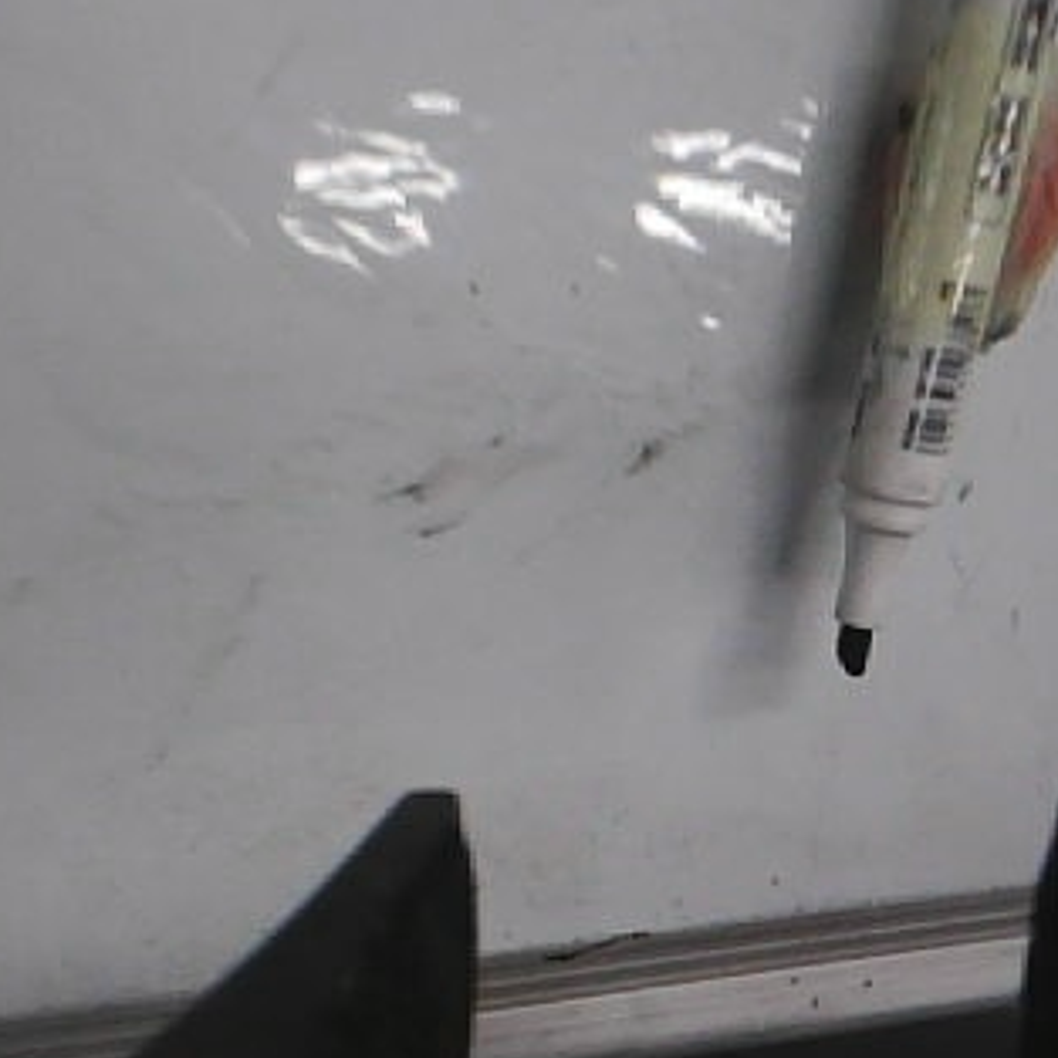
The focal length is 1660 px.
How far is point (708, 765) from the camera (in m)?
0.24
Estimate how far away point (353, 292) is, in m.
0.21
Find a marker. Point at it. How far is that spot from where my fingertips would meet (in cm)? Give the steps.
Where the fingertips would meet: pixel (760, 913), depth ≈ 11.6 cm
Marker: pixel (978, 116), depth ≈ 21.3 cm
Ahead = object depth - fingertip depth = 21.3 - 11.6 = 9.7 cm
Right of the fingertips ≈ 2.8 cm
Down from the fingertips ≈ -7.4 cm
Straight-line distance = √(ahead² + right² + down²) = √(9.7² + 2.8² + (-7.4)²) = 12.5 cm
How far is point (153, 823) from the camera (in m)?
0.22
